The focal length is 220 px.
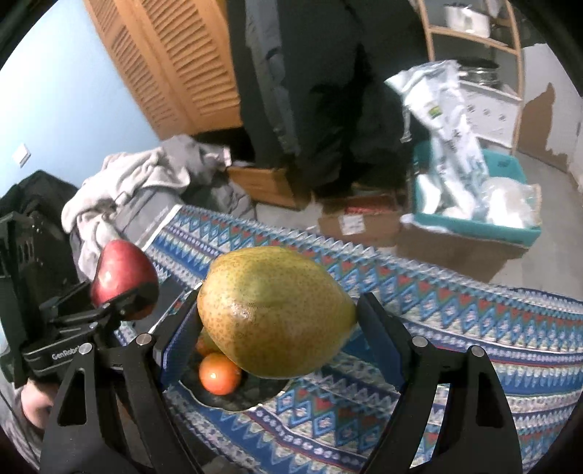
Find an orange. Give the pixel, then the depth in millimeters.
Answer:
(219, 377), 254 millimeters

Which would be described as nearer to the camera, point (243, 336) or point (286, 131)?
point (243, 336)

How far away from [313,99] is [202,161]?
0.565 meters

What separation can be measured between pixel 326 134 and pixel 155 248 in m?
0.517

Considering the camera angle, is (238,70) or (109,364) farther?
(238,70)

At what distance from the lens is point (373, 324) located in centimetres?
9.0

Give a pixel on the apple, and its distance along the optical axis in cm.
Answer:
(121, 279), 14.3 cm

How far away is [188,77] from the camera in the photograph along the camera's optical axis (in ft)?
2.013

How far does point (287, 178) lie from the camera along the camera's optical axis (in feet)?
2.741

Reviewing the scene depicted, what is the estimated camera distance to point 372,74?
0.362m

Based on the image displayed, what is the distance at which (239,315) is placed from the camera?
90 mm

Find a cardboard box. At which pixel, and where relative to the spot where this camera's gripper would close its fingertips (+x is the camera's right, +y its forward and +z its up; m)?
[359,222], offset (0.245, 0.557, 0.079)

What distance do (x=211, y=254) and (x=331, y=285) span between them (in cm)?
41.3

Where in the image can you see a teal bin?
(510, 197)

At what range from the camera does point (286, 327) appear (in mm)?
91

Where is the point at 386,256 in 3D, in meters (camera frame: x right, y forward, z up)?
(0.162, 0.323, -0.032)

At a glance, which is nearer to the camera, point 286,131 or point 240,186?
point 286,131

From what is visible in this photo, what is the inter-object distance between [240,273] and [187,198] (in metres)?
0.852

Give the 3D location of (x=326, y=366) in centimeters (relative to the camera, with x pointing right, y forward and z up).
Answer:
(5.8, 25.1, -16.9)

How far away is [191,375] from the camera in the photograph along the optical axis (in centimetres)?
31.1

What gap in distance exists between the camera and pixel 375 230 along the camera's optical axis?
0.679 metres

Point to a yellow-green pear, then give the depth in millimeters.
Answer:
(273,310), 91 millimeters
